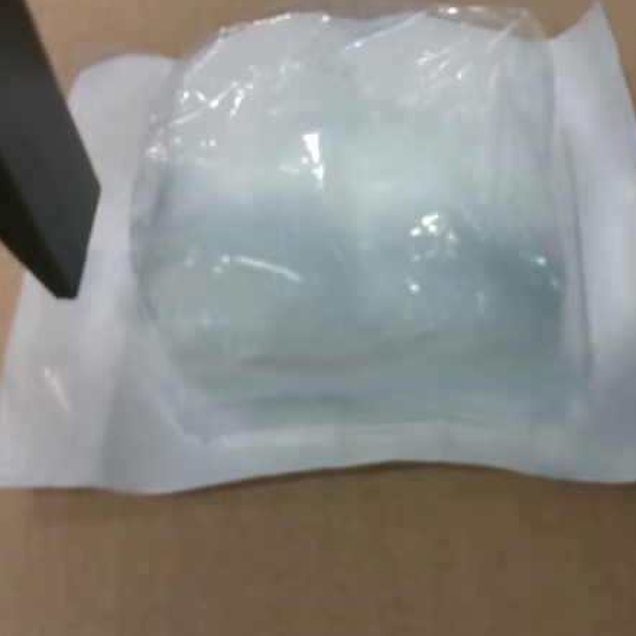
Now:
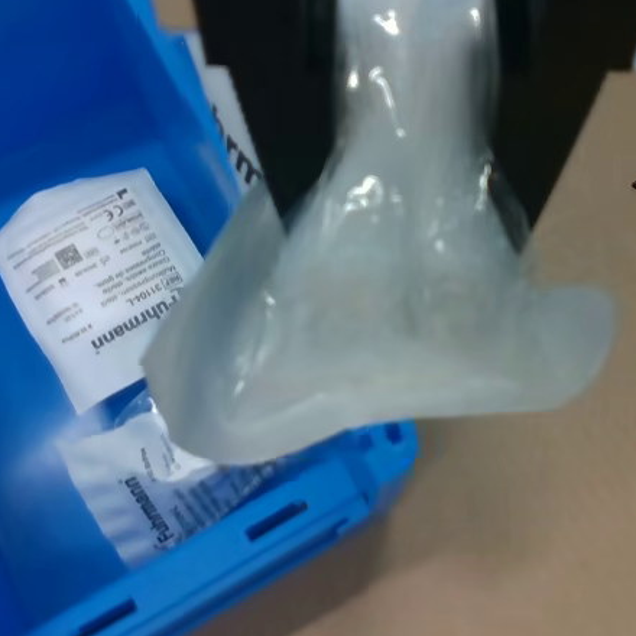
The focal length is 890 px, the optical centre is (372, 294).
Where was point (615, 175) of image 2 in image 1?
out of view
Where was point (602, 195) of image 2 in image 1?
out of view
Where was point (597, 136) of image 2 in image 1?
out of view
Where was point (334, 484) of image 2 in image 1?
out of view
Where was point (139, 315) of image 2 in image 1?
out of view
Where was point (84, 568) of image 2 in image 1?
out of view
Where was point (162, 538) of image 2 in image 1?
out of view
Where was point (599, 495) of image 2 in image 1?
out of view
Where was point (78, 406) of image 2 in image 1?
out of view
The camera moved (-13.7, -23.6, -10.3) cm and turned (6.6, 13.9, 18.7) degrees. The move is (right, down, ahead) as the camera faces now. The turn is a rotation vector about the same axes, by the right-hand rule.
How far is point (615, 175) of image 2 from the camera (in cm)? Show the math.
Match in image 1: out of view, so can't triangulate
Depth ≈ 43.5 cm
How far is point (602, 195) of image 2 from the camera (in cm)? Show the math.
Match in image 1: out of view, so can't triangulate
Depth ≈ 42.8 cm
